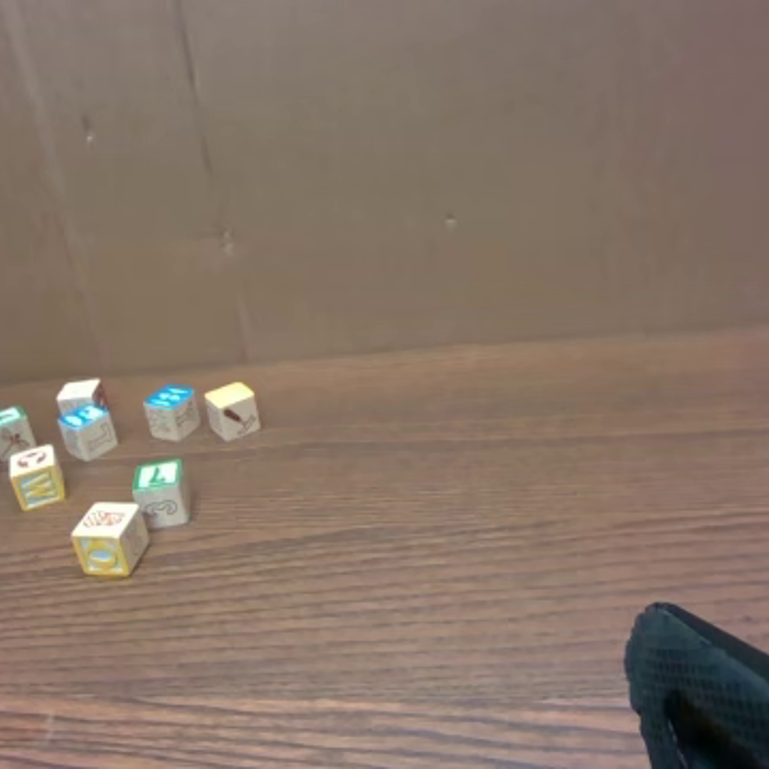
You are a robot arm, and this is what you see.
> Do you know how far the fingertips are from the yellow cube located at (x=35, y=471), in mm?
It measures 417 millimetres.
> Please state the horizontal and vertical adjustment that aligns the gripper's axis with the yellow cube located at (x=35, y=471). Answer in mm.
It's 180 millimetres left and 180 millimetres down in the gripper's frame.
